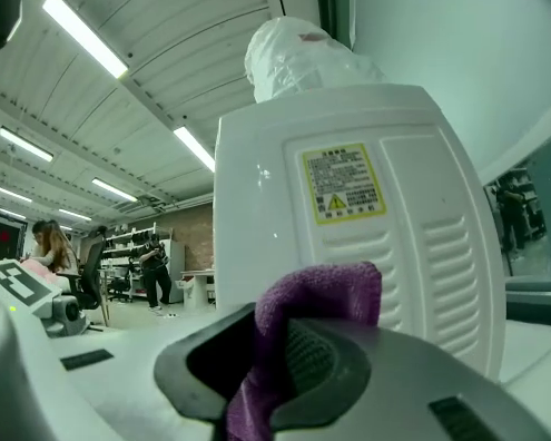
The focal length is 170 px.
the purple cloth at (x=272, y=326) z-depth (millimeters): 84
depth to the surface at (x=151, y=205) (millimeters): 4035
the surface at (x=207, y=136)/the surface at (x=327, y=115) farther from lens: surface at (x=207, y=136)
farther from viewpoint the surface at (x=383, y=97) vs the surface at (x=127, y=107): surface at (x=127, y=107)
camera range to the surface at (x=279, y=111) (millimeters): 167
the surface at (x=225, y=131) z distance from camera (millimeters): 176
